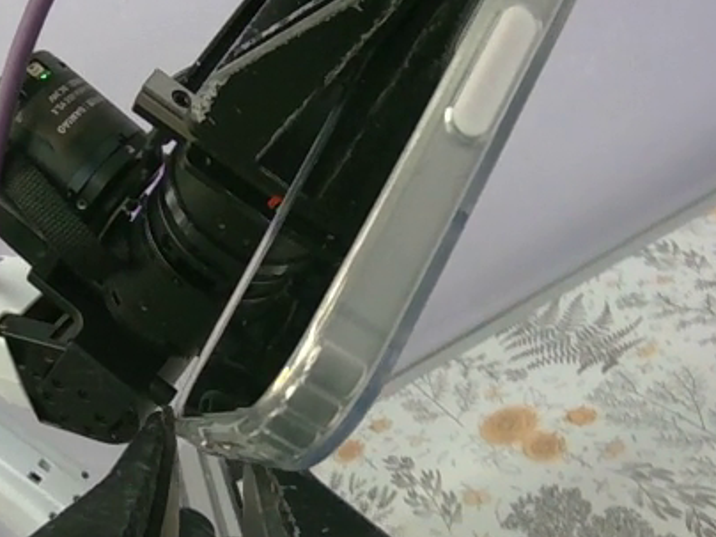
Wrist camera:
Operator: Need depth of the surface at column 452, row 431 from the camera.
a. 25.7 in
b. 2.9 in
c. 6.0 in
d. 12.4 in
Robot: a
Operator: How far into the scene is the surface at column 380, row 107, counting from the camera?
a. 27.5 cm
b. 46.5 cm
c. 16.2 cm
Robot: c
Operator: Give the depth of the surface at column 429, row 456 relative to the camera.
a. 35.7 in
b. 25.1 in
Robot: b
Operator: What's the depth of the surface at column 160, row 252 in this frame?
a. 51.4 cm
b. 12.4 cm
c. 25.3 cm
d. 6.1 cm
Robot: c
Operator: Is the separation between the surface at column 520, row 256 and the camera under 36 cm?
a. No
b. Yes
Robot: a
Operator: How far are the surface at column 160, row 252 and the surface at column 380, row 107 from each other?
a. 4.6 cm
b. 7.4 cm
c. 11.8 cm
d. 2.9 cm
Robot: c
